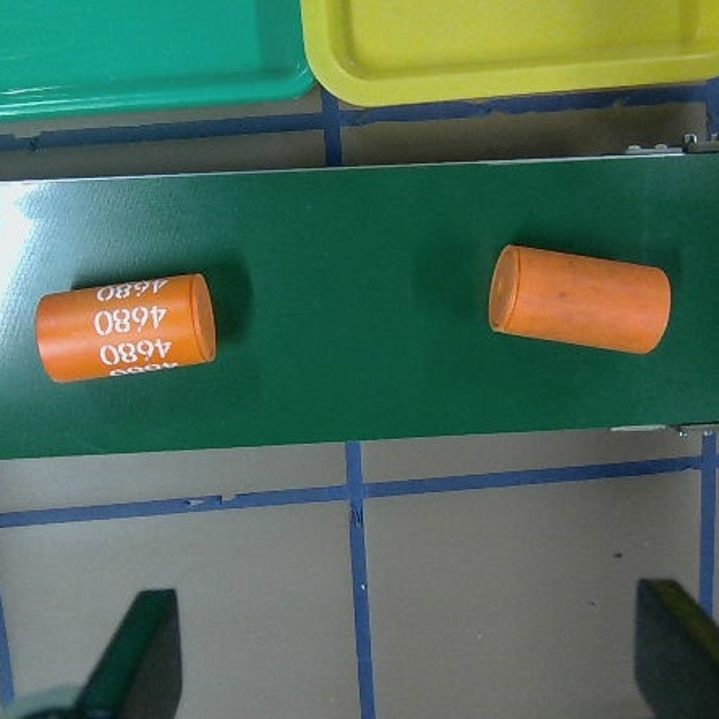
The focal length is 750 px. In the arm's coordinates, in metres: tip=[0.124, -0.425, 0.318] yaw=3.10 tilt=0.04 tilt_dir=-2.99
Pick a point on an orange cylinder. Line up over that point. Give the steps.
Orange cylinder: pixel (554, 297)
Where the gripper would land: (353, 388)
Gap right in the picture ≈ 0.102 m
Gap up in the picture ≈ 0.048 m
Picture right, in the arm's axes = (cos(yaw), sin(yaw)) = (cos(3.10), sin(3.10)) = (-0.999, 0.042)
Picture up, in the arm's axes = (-sin(yaw), cos(yaw)) = (-0.042, -0.999)
Move = gap right · picture right + gap up · picture up = 0.102 · (-0.999, 0.042) + 0.048 · (-0.042, -0.999) = (-0.104, -0.044) m
Goal = tip + move = (0.124, -0.425) + (-0.104, -0.044) = (0.020, -0.469) m
Distance to move = √((-0.104)² + (-0.044)²) = 0.113 m
Lined up already (within 0.02 m)? 0.113 ≥ 0.02, so no
